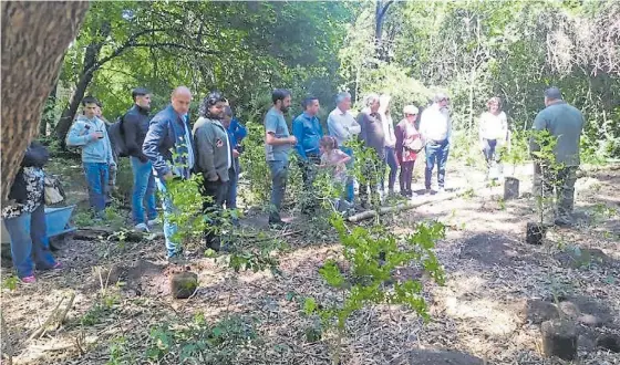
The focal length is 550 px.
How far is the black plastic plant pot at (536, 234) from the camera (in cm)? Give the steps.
Opposite edges: (535, 222), (535, 244)
Real span ~ 23.1 cm
Span in the image = 244 - 222 = 22 px
Depth = focal length * real span / span in the image = 550 * 23.1 / 22 = 577.5 cm
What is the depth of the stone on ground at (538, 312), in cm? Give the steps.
Opposite edges: (522, 311), (558, 311)
Real span ~ 24.9 cm
Span in the image = 558 - 522 = 36 px
Depth = focal length * real span / span in the image = 550 * 24.9 / 36 = 380.4 cm
